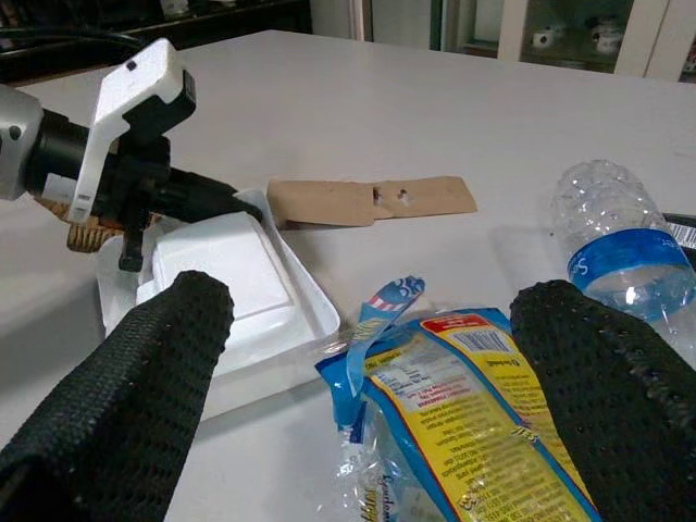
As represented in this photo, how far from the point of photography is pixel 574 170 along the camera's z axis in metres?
0.246

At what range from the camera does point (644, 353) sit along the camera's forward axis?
65mm

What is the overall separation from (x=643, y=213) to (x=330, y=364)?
171mm

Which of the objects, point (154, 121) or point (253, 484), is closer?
point (253, 484)

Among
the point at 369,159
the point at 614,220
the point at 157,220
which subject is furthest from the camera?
the point at 369,159

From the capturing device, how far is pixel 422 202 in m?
0.327

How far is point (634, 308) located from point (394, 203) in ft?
0.590

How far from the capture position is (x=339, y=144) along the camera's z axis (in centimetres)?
42.4

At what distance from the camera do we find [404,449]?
14.0 centimetres

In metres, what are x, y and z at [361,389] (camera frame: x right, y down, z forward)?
(0.005, 0.049, 0.163)

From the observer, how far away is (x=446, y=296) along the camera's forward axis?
0.814 ft

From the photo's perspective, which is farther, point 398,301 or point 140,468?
point 398,301

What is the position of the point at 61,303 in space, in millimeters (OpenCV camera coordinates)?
(-172, 27, 261)

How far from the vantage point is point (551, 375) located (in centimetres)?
8.6

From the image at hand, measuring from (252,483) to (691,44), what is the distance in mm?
1052

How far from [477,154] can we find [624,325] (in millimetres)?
333

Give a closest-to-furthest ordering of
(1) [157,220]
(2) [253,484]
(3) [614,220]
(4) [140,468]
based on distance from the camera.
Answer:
(4) [140,468], (2) [253,484], (3) [614,220], (1) [157,220]

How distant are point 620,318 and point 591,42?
1.149 meters

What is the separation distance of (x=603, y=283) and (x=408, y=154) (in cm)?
23.2

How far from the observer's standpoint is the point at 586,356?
0.074 metres

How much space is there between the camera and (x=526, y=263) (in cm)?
26.3

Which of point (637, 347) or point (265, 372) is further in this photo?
point (265, 372)

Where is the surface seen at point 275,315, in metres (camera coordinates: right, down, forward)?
(-0.034, 0.027, 0.204)
